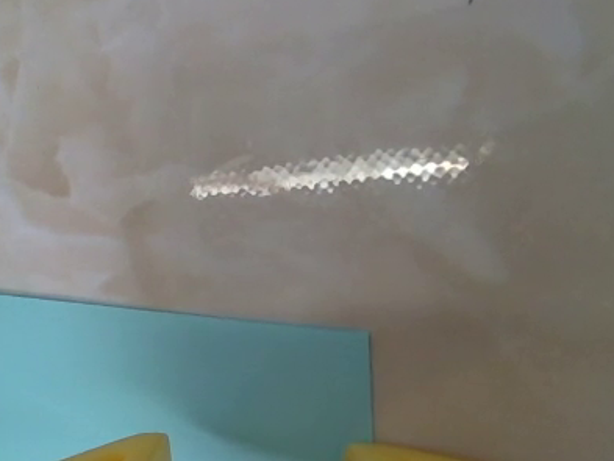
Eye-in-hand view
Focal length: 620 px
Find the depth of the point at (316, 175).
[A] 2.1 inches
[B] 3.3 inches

[B]

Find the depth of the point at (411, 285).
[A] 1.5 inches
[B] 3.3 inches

[B]

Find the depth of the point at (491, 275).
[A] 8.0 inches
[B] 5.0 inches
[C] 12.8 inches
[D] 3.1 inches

[D]

